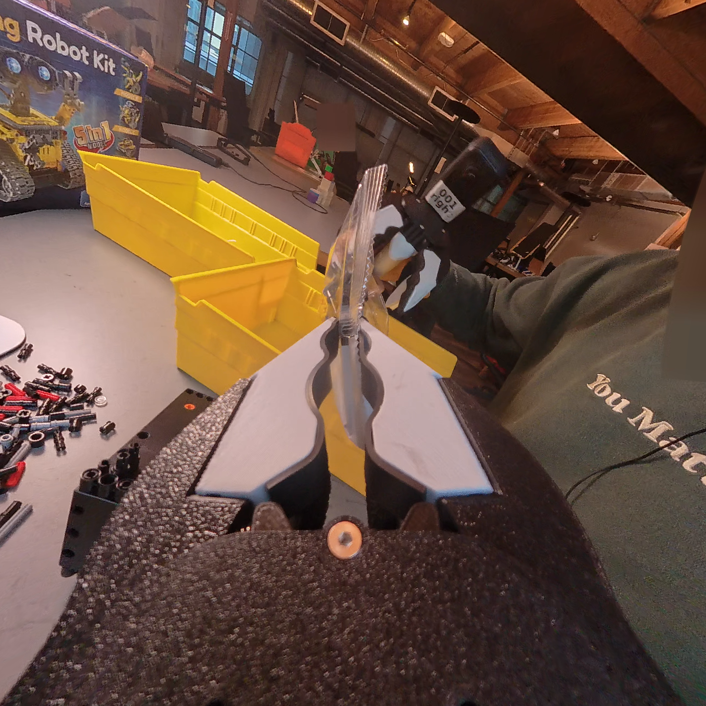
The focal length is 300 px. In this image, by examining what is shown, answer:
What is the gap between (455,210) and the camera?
32.5 cm

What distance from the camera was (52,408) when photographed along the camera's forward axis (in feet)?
0.749

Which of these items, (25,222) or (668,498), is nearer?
(668,498)

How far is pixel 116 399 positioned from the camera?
0.855ft

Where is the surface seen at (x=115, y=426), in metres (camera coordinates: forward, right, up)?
(0.242, -0.194, -0.060)

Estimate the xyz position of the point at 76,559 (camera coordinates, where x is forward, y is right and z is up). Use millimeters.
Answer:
(153, -143, -107)

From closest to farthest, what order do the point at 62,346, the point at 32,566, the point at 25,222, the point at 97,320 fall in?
the point at 32,566, the point at 62,346, the point at 97,320, the point at 25,222

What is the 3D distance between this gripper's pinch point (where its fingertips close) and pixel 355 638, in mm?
124

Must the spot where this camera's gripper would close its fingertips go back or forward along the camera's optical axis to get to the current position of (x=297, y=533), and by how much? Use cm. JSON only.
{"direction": "back", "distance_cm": 10.0}

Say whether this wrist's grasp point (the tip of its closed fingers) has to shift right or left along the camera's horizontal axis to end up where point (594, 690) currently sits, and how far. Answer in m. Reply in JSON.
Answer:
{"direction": "right", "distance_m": 0.031}

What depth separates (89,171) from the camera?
0.396m

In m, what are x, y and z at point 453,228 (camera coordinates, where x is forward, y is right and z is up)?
(1.346, 0.455, 0.566)

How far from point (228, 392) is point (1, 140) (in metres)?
0.529

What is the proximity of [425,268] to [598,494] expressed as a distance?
0.230 metres

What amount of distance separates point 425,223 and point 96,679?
35.2cm

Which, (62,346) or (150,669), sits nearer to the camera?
(150,669)

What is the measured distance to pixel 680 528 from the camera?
0.597 ft

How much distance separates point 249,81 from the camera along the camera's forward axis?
192.11 inches

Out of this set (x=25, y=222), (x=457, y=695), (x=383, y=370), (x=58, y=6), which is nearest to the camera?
(x=457, y=695)

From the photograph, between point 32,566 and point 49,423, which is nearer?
point 32,566

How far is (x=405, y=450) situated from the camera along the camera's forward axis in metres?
0.073

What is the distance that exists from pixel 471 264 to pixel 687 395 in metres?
1.094

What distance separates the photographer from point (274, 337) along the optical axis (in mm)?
435

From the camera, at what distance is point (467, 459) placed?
0.071 metres

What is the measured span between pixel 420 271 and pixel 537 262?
5.437m

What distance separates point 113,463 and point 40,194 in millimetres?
493

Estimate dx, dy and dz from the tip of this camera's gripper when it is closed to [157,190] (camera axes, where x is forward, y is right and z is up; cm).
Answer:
(35.4, -33.4, 26.3)
